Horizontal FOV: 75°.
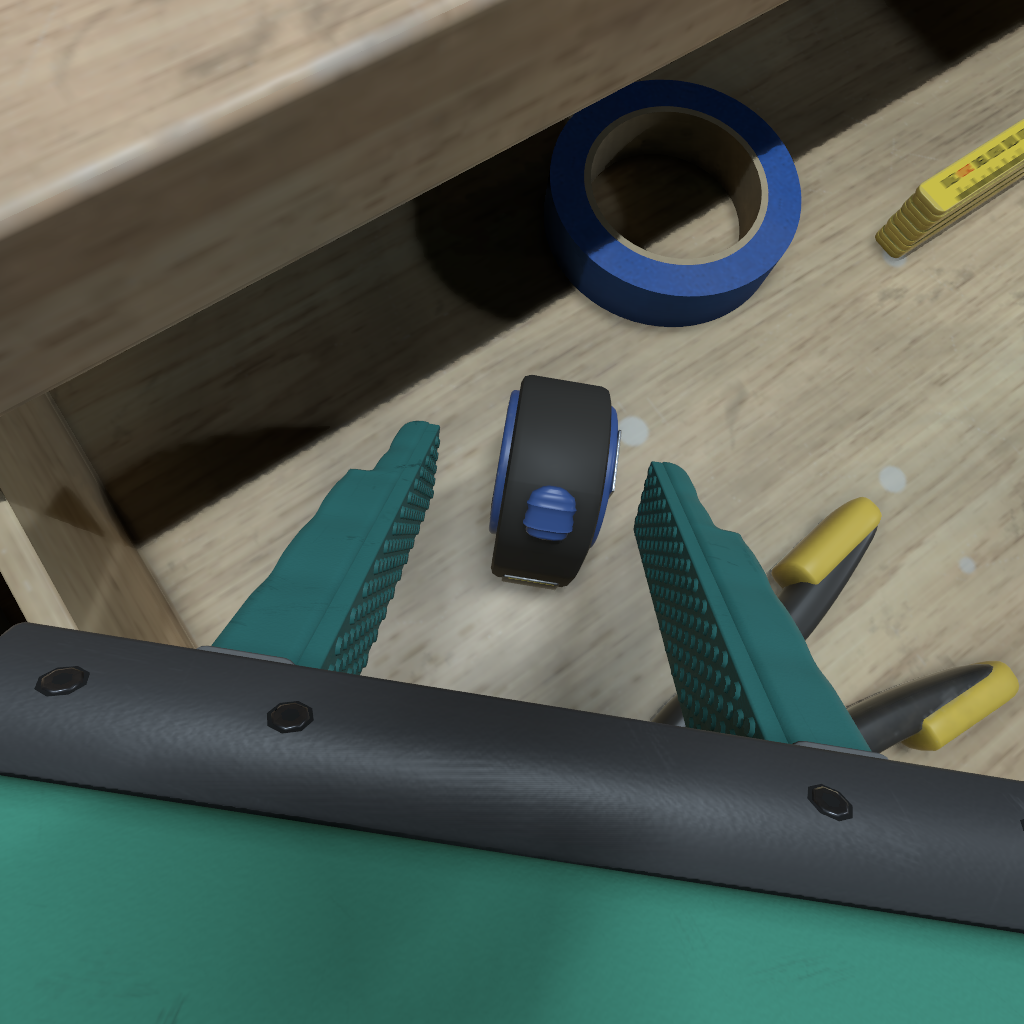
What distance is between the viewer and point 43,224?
0.411 ft

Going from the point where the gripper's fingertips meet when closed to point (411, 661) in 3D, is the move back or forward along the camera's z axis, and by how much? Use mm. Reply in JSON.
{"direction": "forward", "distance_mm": 52}

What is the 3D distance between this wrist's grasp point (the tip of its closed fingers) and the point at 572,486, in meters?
0.012

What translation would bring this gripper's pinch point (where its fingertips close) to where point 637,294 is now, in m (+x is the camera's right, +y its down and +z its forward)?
(0.045, -0.082, 0.076)

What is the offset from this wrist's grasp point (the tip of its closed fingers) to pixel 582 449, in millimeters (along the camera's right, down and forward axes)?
(14, -10, 7)

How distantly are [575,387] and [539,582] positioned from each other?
0.076 meters

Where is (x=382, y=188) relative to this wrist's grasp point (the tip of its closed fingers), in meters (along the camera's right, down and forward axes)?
(-0.042, -0.072, -0.037)

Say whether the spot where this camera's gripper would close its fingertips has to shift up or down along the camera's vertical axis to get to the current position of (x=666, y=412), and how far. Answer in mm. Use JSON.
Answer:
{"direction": "up", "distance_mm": 33}

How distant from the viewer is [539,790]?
2.65 inches

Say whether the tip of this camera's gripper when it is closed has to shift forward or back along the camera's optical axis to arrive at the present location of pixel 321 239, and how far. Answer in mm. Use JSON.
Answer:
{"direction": "back", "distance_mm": 34}

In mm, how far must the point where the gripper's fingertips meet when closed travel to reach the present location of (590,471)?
18

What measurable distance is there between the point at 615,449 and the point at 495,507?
0.146 feet

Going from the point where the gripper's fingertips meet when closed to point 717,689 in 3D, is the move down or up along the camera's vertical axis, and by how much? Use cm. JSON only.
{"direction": "down", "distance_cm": 4.2}

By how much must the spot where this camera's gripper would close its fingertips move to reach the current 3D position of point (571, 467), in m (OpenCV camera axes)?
(0.010, -0.004, 0.005)

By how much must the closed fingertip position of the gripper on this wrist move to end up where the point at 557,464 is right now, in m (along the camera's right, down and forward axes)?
(0.006, -0.005, 0.005)

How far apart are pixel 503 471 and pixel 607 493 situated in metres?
0.035

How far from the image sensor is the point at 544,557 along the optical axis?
23.0cm

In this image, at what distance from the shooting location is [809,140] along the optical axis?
33.5cm

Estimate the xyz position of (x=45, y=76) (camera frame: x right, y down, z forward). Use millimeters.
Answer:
(-89, -83, 128)

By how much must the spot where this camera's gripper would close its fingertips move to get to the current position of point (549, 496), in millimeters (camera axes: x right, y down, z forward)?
(3, 6, 1)
